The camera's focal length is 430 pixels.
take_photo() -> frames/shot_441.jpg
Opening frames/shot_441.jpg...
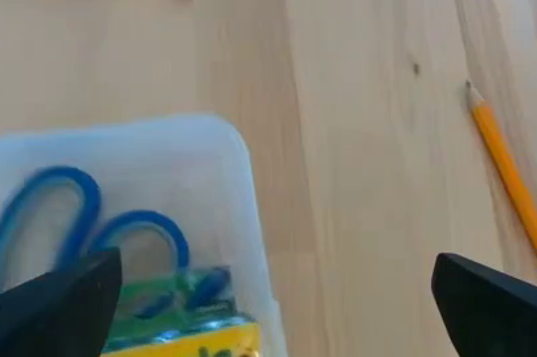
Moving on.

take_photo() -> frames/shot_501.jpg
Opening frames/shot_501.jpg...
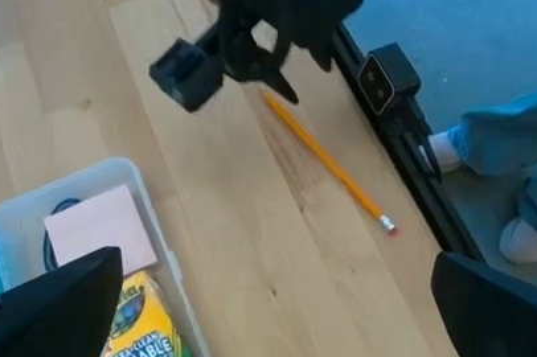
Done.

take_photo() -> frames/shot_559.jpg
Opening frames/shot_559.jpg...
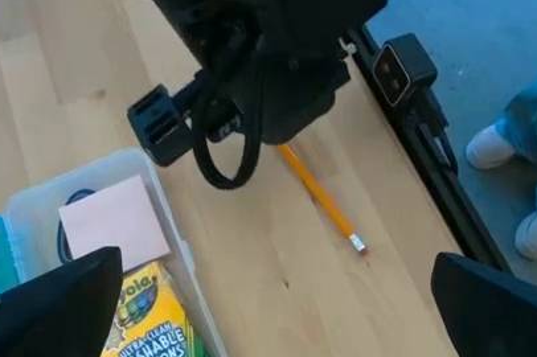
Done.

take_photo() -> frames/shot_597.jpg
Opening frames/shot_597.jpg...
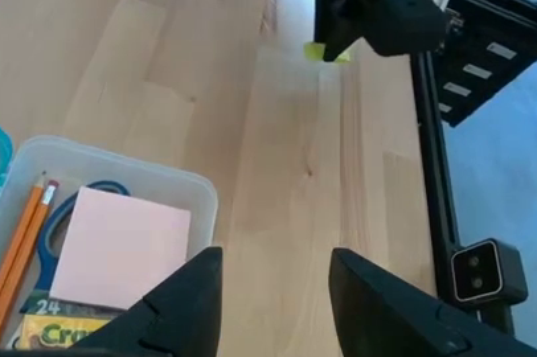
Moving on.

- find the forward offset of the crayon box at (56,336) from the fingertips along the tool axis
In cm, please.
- 8.6 centimeters
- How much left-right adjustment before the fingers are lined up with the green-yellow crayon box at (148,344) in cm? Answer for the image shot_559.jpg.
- left by 7.8 centimeters
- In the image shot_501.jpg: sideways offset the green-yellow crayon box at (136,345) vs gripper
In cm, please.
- left by 8.6 centimeters
